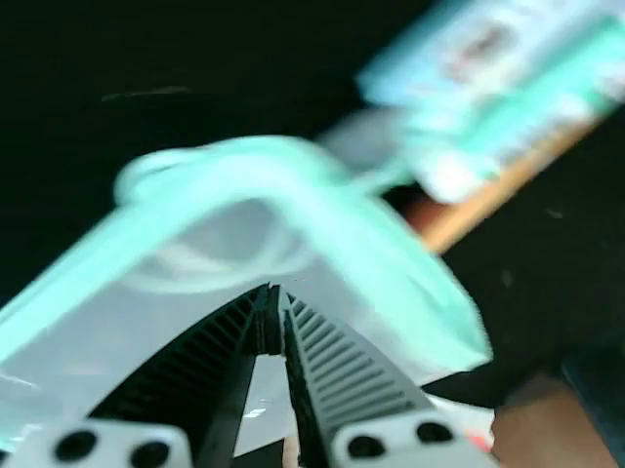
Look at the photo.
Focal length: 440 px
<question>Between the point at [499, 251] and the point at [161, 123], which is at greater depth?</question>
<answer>the point at [499, 251]</answer>
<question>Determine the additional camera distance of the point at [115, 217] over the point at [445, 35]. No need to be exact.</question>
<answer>0.05 metres</answer>
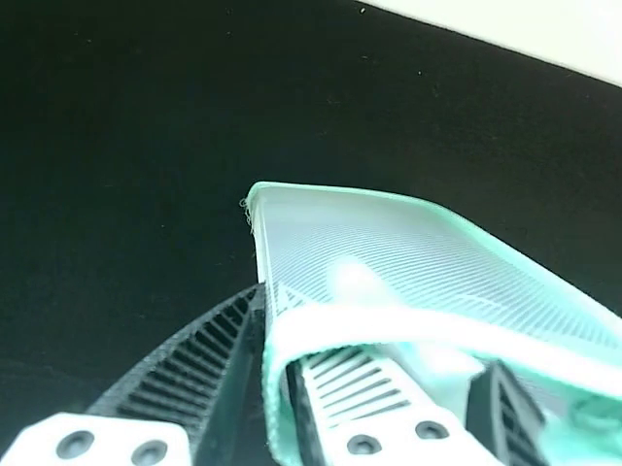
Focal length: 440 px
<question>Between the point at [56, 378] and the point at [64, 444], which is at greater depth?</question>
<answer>the point at [56, 378]</answer>
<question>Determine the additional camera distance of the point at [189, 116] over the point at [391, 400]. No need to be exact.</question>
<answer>0.19 metres</answer>
